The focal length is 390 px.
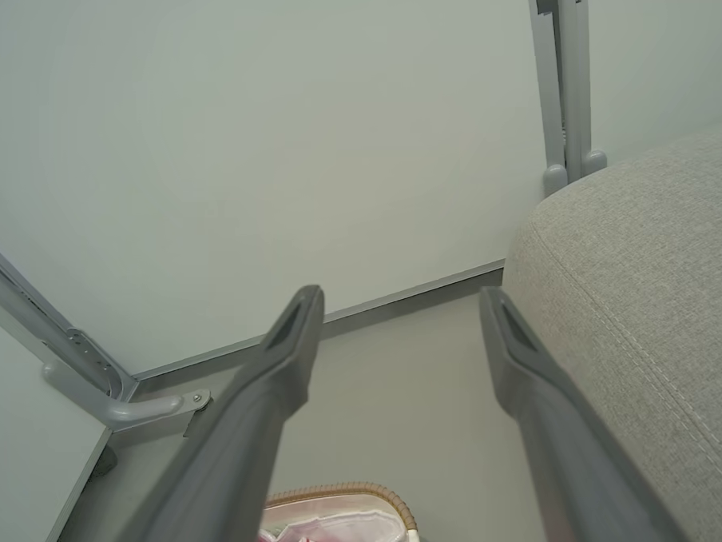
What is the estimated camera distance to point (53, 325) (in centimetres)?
79.0

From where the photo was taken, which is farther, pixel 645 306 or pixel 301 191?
pixel 301 191

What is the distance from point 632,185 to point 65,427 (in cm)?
91.4

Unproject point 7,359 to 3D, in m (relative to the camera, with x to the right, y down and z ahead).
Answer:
(-0.569, 0.142, 0.646)

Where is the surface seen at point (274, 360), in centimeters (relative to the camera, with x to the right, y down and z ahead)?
(-1.8, 1.9, 8.5)

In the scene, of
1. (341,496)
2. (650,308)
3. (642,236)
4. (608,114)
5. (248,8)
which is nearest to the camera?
(650,308)

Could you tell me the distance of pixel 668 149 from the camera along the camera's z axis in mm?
365

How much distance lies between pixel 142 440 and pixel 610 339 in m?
0.913

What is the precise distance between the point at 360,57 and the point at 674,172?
16.83 inches

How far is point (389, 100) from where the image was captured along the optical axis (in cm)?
59.4

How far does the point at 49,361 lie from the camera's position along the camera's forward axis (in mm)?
708

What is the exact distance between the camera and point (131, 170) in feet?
2.105

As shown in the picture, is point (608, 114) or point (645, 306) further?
point (608, 114)

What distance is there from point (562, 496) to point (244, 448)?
0.053 metres

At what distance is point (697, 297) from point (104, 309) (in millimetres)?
915

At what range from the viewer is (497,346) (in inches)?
3.47

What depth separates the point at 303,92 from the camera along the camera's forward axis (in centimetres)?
58.5

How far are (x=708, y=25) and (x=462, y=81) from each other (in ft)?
1.262

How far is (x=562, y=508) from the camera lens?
0.060 metres

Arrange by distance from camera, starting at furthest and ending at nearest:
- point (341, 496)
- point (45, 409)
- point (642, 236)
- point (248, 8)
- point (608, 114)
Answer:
point (45, 409)
point (608, 114)
point (248, 8)
point (341, 496)
point (642, 236)

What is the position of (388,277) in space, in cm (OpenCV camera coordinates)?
(5.5, 1.4, 77.3)

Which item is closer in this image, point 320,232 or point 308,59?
point 308,59

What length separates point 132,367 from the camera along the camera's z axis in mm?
886
